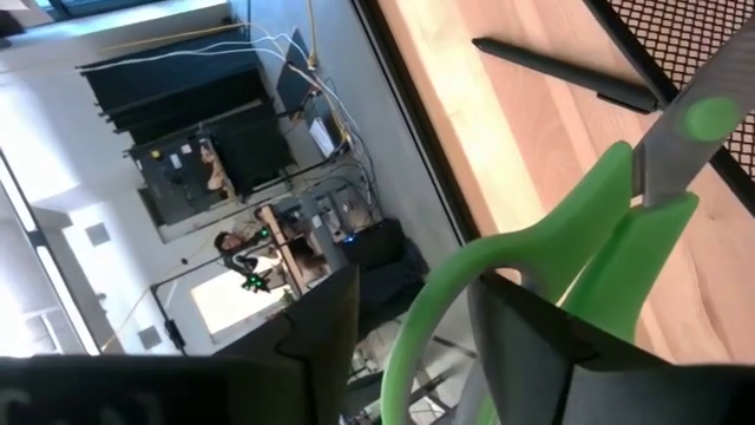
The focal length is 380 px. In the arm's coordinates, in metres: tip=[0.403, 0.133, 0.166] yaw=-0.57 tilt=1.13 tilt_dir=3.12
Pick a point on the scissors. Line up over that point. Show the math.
Scissors: pixel (598, 246)
Where the gripper would land: (748, 119)
Offset right in the image ≈ 0.024 m (as if seen from straight overhead; perspective puts the point's pixel left of the landing spot)
Offset up in the image ≈ 0.022 m (as if seen from straight overhead; perspective puts the point's pixel below the landing spot)
Image right, in the arm's axes = (cos(yaw), sin(yaw)) = (cos(-0.57), sin(-0.57)) = (0.842, -0.540)
Image up, in the arm's axes = (-sin(yaw), cos(yaw)) = (0.540, 0.842)
Move = offset right * image right + offset up * image up = 0.024 * (0.842, -0.540) + 0.022 * (0.540, 0.842) = (0.032, 0.006) m
Target = tip + move = (0.403, 0.133) + (0.032, 0.006) = (0.435, 0.139) m
Length of the move = sqrt(0.032^2 + 0.006^2) = 0.033 m
Lined up before the move (within 0.02 m)? 0.033 >= 0.02, so no
